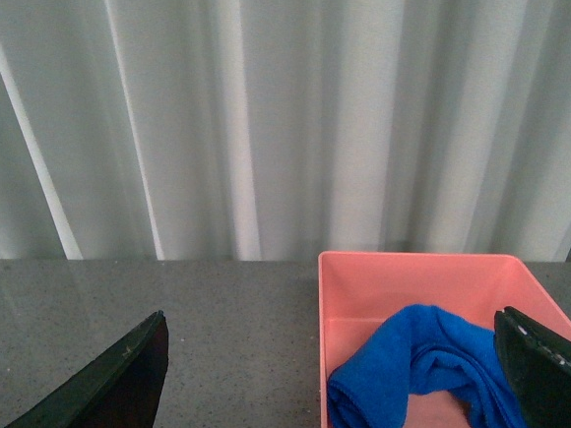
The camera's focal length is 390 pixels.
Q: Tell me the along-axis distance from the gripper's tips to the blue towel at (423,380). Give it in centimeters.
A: Roughly 21.5 centimeters.
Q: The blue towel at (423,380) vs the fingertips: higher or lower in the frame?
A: Lower.
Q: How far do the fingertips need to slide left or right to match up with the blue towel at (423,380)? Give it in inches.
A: 5.4 inches to the right.
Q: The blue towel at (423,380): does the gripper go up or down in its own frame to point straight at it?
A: Down.
